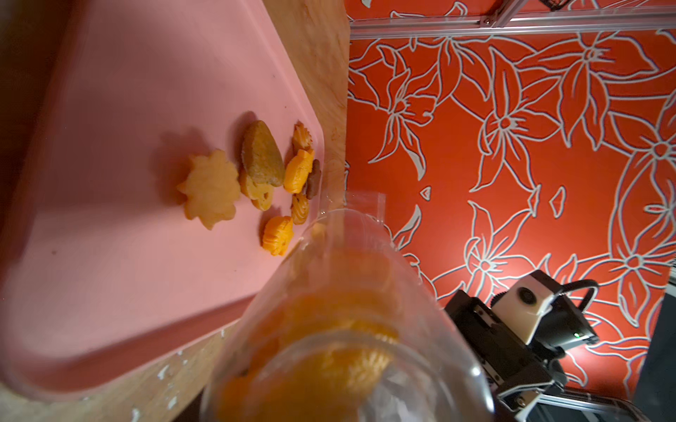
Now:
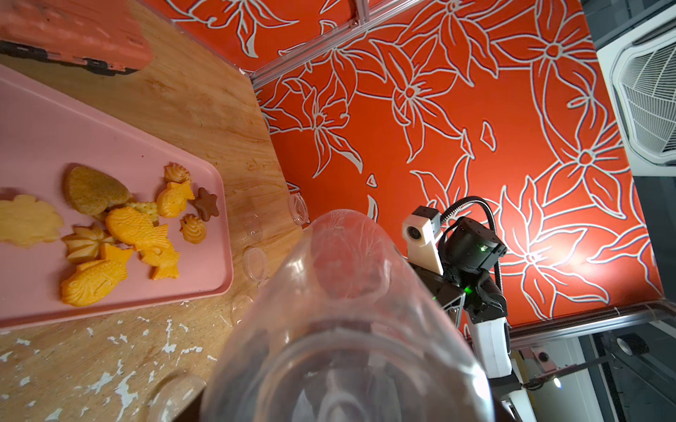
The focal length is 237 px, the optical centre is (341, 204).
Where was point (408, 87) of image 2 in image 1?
[506, 117]
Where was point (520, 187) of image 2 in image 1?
[562, 261]
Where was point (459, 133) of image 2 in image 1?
[533, 186]
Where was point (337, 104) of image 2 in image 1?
[425, 99]
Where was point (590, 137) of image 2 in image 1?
[648, 245]
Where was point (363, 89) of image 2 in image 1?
[459, 96]
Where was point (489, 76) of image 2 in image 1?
[589, 145]
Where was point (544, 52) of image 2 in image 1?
[652, 147]
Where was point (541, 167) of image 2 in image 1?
[591, 252]
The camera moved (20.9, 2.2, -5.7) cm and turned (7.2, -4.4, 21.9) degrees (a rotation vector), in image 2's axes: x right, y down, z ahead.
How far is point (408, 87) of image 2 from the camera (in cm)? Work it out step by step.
In image 1: (506, 117)
Lens distortion: small, but non-square pixels can throw off triangulation
Estimated depth ≈ 72.8 cm
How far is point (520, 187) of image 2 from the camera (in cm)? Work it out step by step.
In image 1: (562, 261)
Lens distortion: small
Without the rotation = (562, 261) rotated by (-7.2, 4.4, -21.9) degrees = (615, 198)
Disparity in x = 615 - 520 = 95 px
Pixels from centre = 615 - 341 = 274 px
Depth = (focal length · move right - pixels from centre · move ahead) / disparity = (237 · 20.9 - 274 · (-5.7)) / 95 = (4953.3 - (-1561.8)) / 95 = 6515.1 / 95 = 68.6 cm
